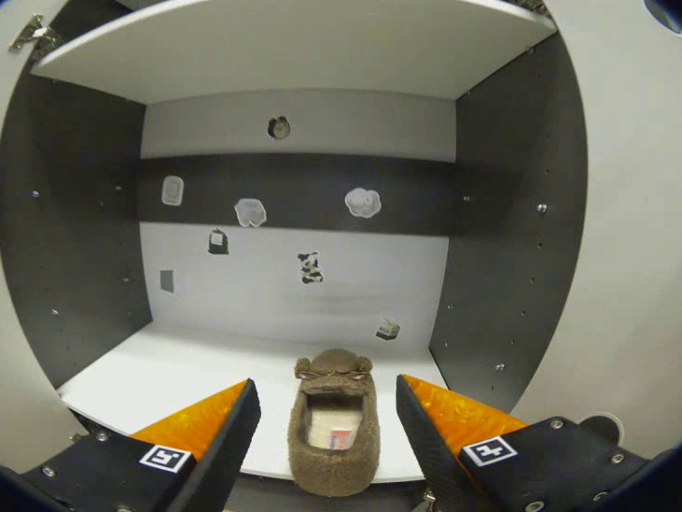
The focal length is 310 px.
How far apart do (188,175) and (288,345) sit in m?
0.343

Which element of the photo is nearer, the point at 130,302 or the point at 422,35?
the point at 422,35

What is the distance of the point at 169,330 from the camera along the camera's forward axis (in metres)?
0.452

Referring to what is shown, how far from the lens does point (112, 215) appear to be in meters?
0.339

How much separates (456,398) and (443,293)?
1.079 ft

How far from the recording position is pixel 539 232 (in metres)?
0.194

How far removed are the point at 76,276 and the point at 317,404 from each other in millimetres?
348

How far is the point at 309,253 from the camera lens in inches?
16.70

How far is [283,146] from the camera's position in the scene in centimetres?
38.1

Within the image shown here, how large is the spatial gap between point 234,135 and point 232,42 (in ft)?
0.599

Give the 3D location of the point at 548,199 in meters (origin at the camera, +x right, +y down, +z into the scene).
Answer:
(0.158, -0.045, 0.181)

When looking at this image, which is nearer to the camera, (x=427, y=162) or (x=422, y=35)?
(x=422, y=35)

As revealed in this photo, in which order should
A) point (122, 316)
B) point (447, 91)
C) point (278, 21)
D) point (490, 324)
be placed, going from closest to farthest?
1. point (278, 21)
2. point (490, 324)
3. point (447, 91)
4. point (122, 316)

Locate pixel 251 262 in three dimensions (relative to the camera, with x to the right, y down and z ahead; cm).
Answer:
(-13.3, 1.1, 42.9)

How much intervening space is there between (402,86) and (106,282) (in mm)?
531

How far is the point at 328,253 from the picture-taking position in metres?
0.424

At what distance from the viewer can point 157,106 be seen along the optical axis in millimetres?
355

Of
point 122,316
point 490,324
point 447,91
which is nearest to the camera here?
point 490,324

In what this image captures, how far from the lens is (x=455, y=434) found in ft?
0.282

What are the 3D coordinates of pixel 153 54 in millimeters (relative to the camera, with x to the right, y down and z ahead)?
(-194, -239, 193)

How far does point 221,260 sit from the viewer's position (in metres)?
0.428

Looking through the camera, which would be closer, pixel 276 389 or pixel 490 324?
pixel 490 324

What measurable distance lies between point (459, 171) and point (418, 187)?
0.064 m
